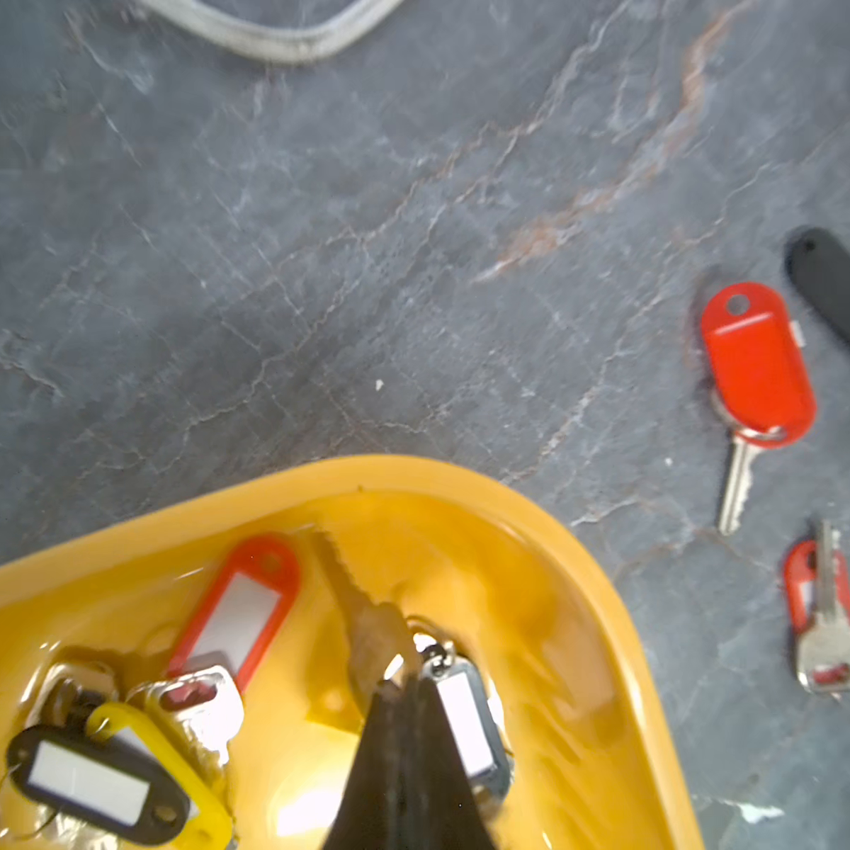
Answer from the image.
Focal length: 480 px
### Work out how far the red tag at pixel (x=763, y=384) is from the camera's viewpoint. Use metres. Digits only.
0.147

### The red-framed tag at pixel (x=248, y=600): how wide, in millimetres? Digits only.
22

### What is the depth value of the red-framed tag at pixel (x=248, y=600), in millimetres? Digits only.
132

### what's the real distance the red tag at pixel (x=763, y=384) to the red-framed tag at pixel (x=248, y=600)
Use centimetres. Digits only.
16.5

